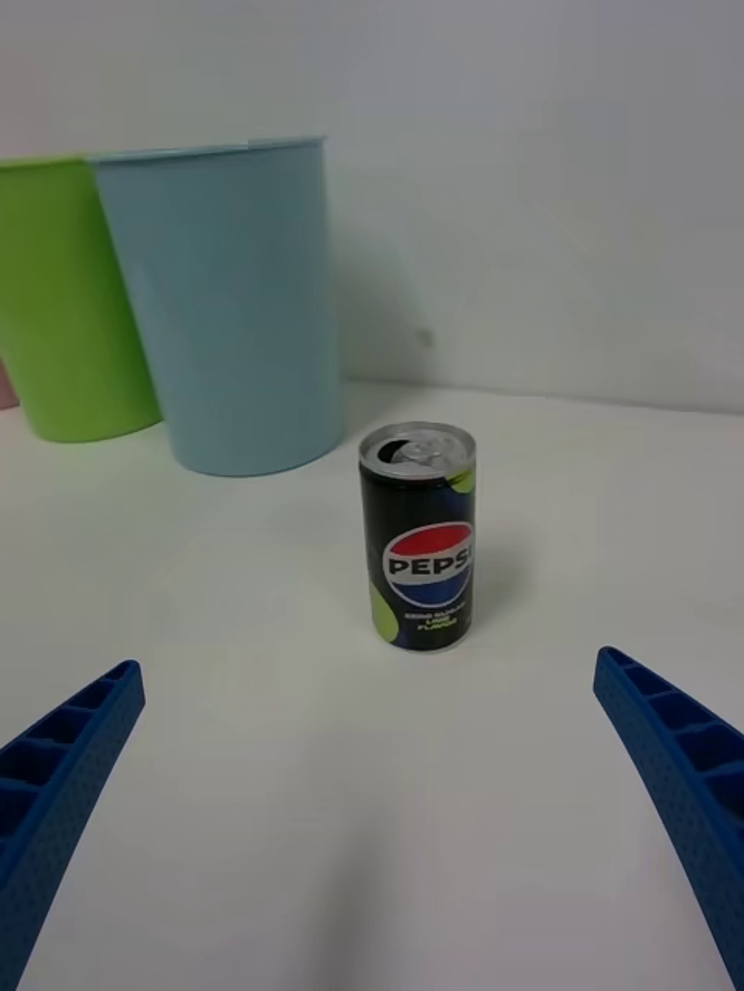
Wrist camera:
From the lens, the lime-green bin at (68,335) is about 49 cm away.
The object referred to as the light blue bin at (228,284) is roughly 22 cm long.
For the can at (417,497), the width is 5 cm.
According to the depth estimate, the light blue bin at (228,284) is 39 cm from the camera.
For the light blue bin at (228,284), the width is 14 cm.
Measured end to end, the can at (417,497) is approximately 11 cm.
